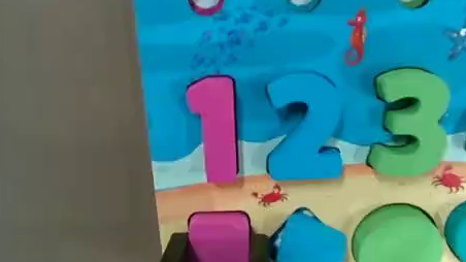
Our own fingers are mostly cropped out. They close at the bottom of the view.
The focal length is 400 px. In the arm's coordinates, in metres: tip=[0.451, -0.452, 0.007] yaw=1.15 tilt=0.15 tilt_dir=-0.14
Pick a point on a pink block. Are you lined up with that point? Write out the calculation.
Pink block: pixel (218, 235)
Where the gripper would land: (220, 255)
Offset right in the image ≈ 0.000 m
Offset up in the image ≈ 0.017 m
Image right, in the arm's axes = (cos(yaw), sin(yaw)) = (cos(1.15), sin(1.15)) = (0.408, 0.913)
Image up, in the arm's axes = (-sin(yaw), cos(yaw)) = (-0.913, 0.408)
Move = offset right * image right + offset up * image up = 0.000 * (0.408, 0.913) + 0.017 * (-0.913, 0.408) = (-0.016, 0.007) m
Goal = tip + move = (0.451, -0.452) + (-0.016, 0.007) = (0.435, -0.445) m
Length of the move = sqrt((-0.016)^2 + 0.007^2) = 0.017 m
Lined up (within 0.02 m)? 0.017 < 0.02, so yes
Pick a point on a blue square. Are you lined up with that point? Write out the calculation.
Blue square: pixel (312, 251)
Where the gripper would land: (220, 255)
Offset right in the image ≈ 0.033 m
Offset up in the image ≈ 0.012 m
Image right, in the arm's axes = (cos(yaw), sin(yaw)) = (cos(1.15), sin(1.15)) = (0.408, 0.913)
Image up, in the arm's axes = (-sin(yaw), cos(yaw)) = (-0.913, 0.408)
Move = offset right * image right + offset up * image up = 0.033 * (0.408, 0.913) + 0.012 * (-0.913, 0.408) = (0.003, 0.035) m
Goal = tip + move = (0.451, -0.452) + (0.003, 0.035) = (0.454, -0.417) m
Length of the move = sqrt(0.003^2 + 0.035^2) = 0.035 m
Lined up (within 0.02 m)? 0.035 >= 0.02, so no
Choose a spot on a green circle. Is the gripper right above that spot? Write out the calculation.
Green circle: pixel (397, 240)
Where the gripper would land: (220, 255)
Offset right in the image ≈ 0.061 m
Offset up in the image ≈ 0.015 m
Image right, in the arm's axes = (cos(yaw), sin(yaw)) = (cos(1.15), sin(1.15)) = (0.408, 0.913)
Image up, in the arm's axes = (-sin(yaw), cos(yaw)) = (-0.913, 0.408)
Move = offset right * image right + offset up * image up = 0.061 * (0.408, 0.913) + 0.015 * (-0.913, 0.408) = (0.011, 0.062) m
Goal = tip + move = (0.451, -0.452) + (0.011, 0.062) = (0.462, -0.390) m
Length of the move = sqrt(0.011^2 + 0.062^2) = 0.063 m
Lined up (within 0.02 m)? 0.063 >= 0.02, so no
